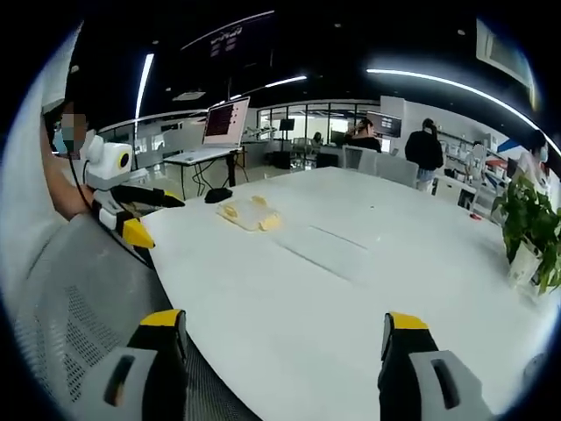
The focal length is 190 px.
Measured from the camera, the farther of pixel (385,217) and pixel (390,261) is pixel (385,217).
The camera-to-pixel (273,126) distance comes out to 5.565 m.
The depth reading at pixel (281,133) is 4.987 m.
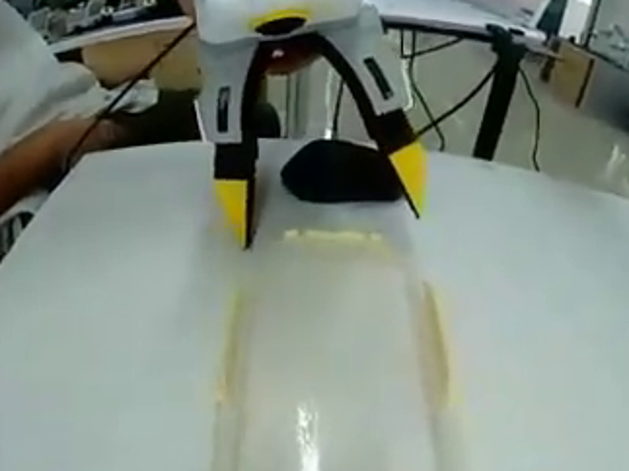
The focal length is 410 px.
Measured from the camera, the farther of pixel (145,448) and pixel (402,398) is pixel (402,398).
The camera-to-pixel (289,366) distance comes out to 0.198 m.
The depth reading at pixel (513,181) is 0.382 m.
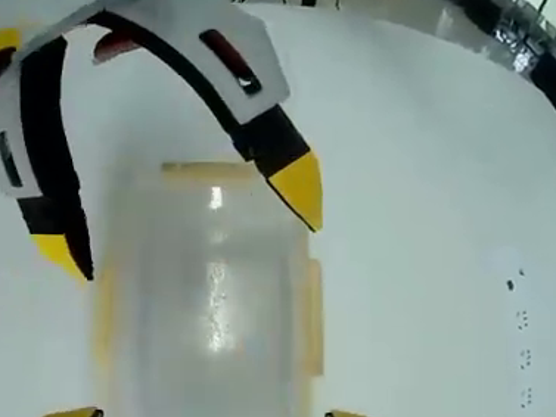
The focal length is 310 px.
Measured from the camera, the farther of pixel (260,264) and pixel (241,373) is pixel (260,264).
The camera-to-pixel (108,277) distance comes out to 0.210 m.
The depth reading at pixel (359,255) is 0.250 m.
